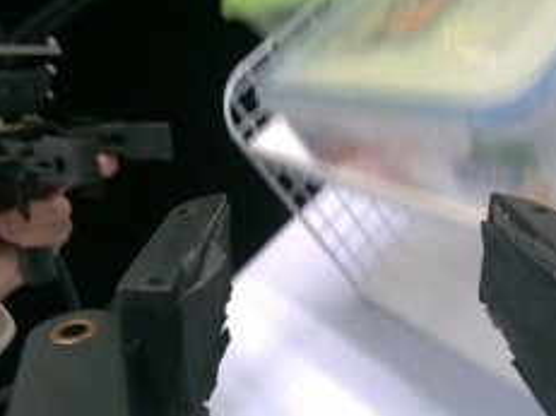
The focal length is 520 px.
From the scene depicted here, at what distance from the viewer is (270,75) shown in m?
0.295

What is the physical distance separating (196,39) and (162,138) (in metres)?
0.885

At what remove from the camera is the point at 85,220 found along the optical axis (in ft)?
3.968

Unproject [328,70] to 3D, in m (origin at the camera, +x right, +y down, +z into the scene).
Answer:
(0.025, -0.067, 0.253)

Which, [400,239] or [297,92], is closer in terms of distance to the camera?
[297,92]

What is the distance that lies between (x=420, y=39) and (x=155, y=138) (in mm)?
200

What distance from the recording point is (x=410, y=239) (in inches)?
20.46

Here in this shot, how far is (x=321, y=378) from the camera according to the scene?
47.9 centimetres

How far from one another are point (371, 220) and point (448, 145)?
0.402 meters

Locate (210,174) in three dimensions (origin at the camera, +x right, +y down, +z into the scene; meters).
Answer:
(-0.160, -0.081, 1.272)

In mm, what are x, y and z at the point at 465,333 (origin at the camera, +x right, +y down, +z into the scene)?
(150, 100, 408)

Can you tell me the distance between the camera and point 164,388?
0.075 metres

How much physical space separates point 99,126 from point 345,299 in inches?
11.57

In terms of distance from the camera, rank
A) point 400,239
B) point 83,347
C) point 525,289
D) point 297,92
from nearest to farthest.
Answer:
point 83,347, point 525,289, point 297,92, point 400,239

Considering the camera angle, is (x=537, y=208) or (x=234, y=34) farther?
(x=234, y=34)

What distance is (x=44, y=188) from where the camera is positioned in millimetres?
375

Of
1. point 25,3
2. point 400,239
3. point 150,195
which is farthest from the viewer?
point 150,195

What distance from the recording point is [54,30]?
1.069 m

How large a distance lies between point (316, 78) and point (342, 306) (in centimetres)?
32.2

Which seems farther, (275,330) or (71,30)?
(71,30)

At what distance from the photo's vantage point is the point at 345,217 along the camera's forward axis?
63.0 centimetres

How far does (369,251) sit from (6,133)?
1.185 ft

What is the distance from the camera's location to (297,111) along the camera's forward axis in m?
0.280
